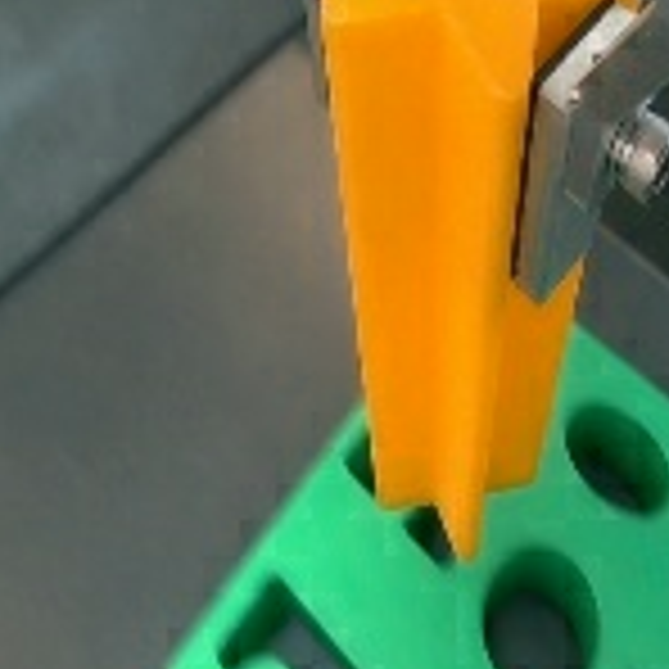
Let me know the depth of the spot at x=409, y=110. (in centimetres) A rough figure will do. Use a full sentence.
The depth of the spot at x=409, y=110 is 13cm.
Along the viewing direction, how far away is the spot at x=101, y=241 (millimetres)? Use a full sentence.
The distance between the lens and the spot at x=101, y=241 is 506mm.
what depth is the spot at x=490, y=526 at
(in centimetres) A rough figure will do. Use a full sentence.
The distance from the camera to the spot at x=490, y=526 is 33cm.
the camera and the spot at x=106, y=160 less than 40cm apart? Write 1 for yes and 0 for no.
0
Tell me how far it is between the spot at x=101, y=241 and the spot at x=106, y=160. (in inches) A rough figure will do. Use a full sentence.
In the real scene, the spot at x=101, y=241 and the spot at x=106, y=160 are separated by 2in, point to point.
